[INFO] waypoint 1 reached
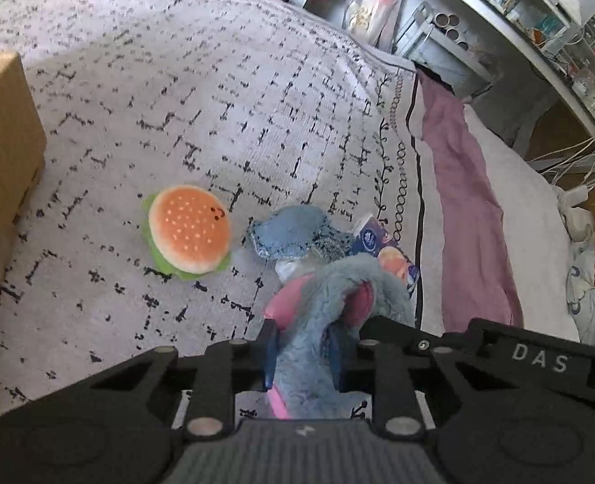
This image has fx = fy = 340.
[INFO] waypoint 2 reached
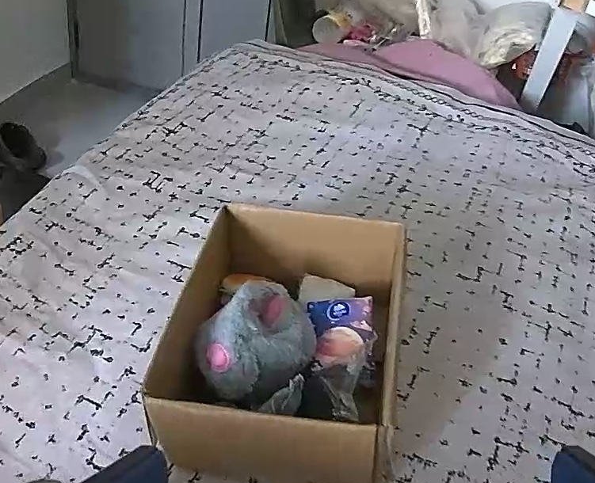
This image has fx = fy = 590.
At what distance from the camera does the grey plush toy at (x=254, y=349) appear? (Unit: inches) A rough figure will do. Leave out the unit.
16
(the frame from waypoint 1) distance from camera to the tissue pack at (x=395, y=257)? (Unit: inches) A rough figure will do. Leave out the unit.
10
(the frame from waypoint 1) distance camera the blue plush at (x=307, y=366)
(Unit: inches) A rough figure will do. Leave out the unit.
5
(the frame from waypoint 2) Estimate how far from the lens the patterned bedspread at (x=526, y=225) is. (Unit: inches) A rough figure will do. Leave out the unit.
25
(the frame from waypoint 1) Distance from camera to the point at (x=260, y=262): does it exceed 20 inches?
Nope.
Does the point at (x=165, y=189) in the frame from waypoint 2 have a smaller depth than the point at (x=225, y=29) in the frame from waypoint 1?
Nope.
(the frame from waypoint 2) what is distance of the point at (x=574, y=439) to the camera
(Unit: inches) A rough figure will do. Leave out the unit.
17
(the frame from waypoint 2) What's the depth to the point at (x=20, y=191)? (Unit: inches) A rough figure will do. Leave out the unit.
53
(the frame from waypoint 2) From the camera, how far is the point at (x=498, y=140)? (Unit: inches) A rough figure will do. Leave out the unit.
31
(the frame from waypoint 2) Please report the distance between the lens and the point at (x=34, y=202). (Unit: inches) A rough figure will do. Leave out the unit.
24
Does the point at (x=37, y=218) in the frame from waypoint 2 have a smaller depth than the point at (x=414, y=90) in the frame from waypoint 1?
Nope.
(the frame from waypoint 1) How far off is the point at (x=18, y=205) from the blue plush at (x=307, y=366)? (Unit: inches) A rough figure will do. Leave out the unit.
8
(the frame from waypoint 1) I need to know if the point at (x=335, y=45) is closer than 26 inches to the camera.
Yep.
